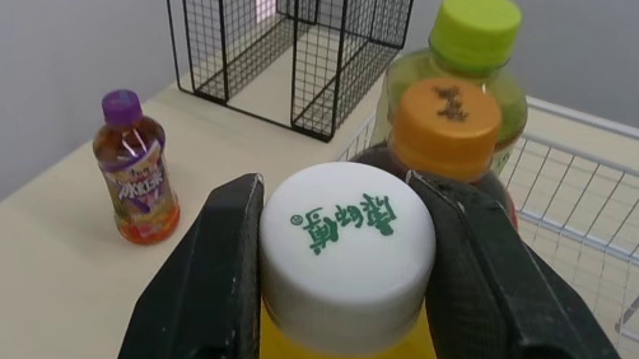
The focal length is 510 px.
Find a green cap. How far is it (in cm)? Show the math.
Position in the image: (476, 27)
Endpoints: (437, 16), (513, 41)
Size in the image = sqrt((513 - 437)^2 + (41 - 16)^2) = 80 px
Real size ≈ 2.9 cm
Depth = focal length * real size / size in the image = 510 * 2.9 / 80 = 18.5 cm
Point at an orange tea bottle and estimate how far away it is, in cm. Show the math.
Position in the image: (129, 145)
Endpoints: (103, 172), (163, 161)
Size in the image = sqrt((163 - 103)^2 + (172 - 161)^2) = 61 px
Real size ≈ 5.0 cm
Depth = focal length * real size / size in the image = 510 * 5.0 / 61 = 41.8 cm
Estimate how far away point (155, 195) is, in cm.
44.8
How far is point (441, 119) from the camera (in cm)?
13.9
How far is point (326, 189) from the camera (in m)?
0.091
